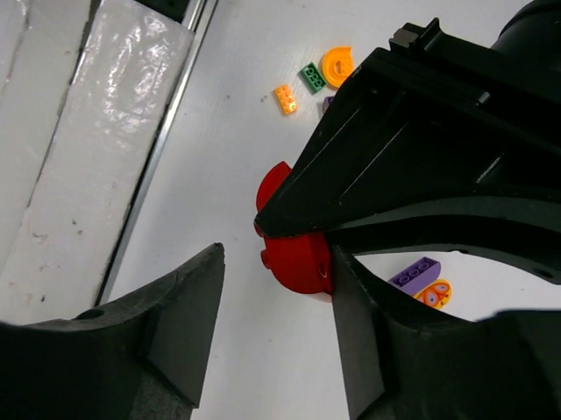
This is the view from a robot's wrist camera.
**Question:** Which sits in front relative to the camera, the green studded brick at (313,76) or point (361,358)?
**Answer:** Point (361,358)

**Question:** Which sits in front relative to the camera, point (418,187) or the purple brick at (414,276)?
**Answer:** Point (418,187)

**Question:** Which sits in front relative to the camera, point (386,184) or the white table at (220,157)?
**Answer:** Point (386,184)

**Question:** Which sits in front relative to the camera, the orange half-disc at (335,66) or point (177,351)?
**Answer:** Point (177,351)

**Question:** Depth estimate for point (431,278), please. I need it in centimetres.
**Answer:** 44.1 centimetres

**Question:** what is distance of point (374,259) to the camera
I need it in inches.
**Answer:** 17.9 inches

